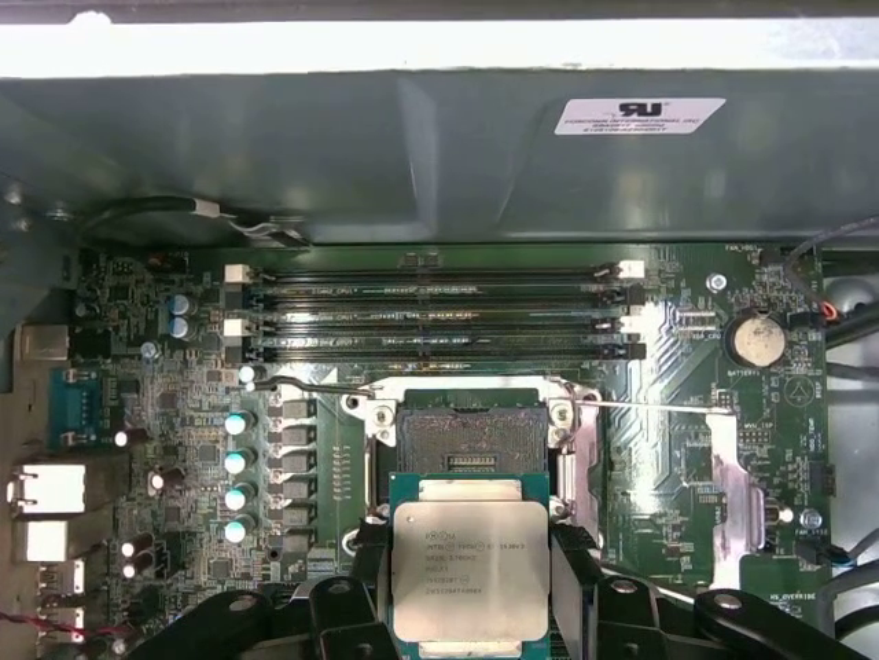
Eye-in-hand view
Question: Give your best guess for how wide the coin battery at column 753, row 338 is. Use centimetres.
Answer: ~2.3 cm.

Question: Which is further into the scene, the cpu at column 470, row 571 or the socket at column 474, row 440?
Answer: The socket.

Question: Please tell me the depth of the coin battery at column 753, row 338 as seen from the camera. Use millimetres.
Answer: ~213 mm.

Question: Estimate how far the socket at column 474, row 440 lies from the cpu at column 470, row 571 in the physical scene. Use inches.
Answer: ~2.7 in.

